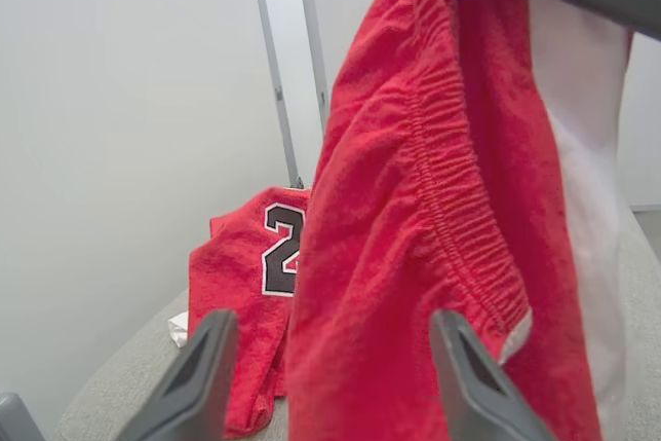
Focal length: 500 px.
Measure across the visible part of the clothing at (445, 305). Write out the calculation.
True span ≈ 10.9 cm
Edges: (294, 303), (620, 308)
Apparent span = √((620 − 294)² + (308 − 303)²) = 326 px
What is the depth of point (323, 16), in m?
1.150
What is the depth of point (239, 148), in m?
1.222
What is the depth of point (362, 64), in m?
0.174
